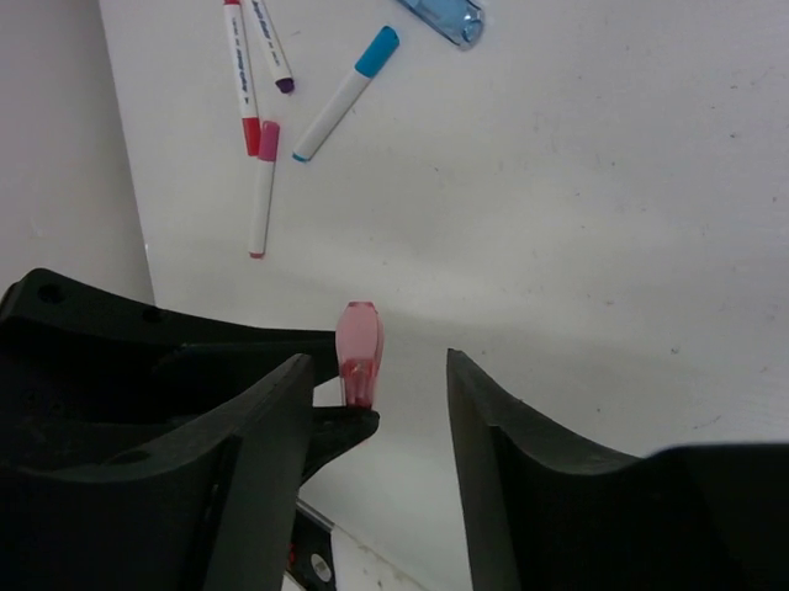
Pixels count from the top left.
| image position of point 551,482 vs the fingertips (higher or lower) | lower |
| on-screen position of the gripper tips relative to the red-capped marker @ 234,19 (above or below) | below |
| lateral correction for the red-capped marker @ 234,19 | left |
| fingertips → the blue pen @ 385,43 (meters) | 0.214 |
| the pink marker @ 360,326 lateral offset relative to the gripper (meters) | left by 0.006 |
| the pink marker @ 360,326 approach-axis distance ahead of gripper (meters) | 0.010 |
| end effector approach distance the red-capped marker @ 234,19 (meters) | 0.334 |
